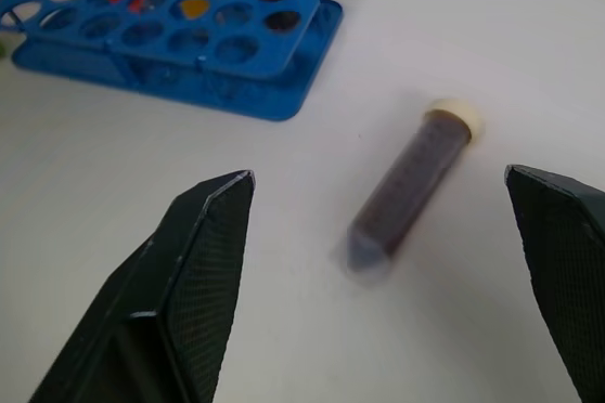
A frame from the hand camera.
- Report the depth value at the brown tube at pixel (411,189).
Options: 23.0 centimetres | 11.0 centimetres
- 23.0 centimetres
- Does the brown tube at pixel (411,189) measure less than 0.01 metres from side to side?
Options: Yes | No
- No
